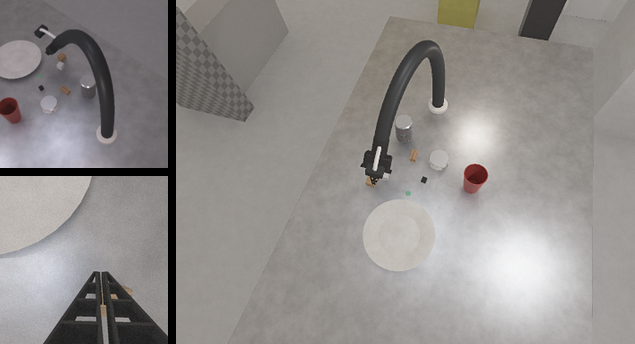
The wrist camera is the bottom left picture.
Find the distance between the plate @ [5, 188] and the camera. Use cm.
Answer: About 18.9 centimeters from the camera.
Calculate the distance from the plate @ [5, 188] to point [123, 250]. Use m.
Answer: The distance is about 0.170 meters.
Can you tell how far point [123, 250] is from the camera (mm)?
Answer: It's roughly 208 millimeters from the lens.
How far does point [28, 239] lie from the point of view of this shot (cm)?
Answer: Close to 18.0 centimeters.
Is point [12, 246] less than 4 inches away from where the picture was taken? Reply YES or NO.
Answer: NO
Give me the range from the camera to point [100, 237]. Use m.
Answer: Depth: 0.205 meters.
